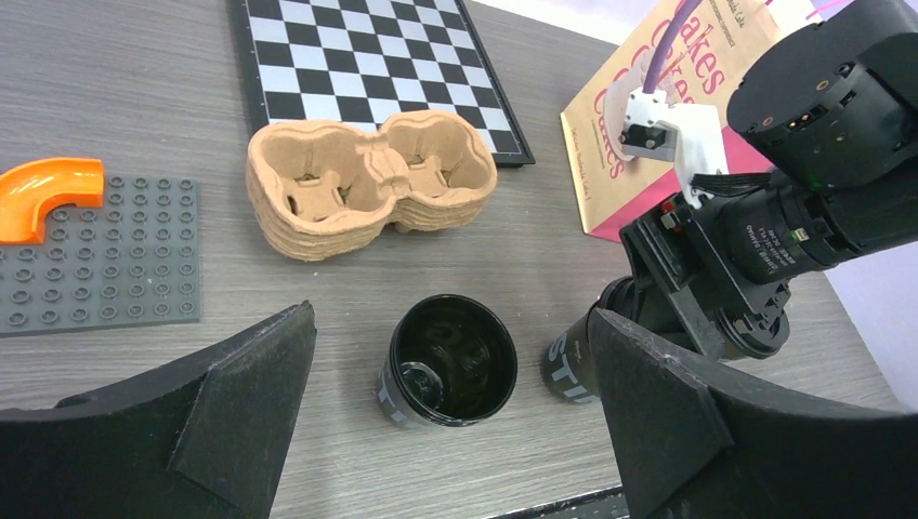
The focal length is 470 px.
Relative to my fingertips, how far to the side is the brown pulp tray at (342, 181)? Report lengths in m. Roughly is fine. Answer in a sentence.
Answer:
To be in line with the brown pulp tray at (342, 181), the fingertips should slide 0.10 m to the left.
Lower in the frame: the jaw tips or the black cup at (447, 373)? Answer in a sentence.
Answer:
The black cup at (447, 373) is lower in the frame.
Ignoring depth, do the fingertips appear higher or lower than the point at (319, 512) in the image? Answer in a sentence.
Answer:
The fingertips are higher in the image.
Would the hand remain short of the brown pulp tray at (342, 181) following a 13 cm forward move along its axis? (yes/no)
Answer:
yes
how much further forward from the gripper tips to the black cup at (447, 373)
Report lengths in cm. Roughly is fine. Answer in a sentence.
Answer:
Projected onto the approach axis, the distance from the fingertips to the black cup at (447, 373) comes to 10 cm.
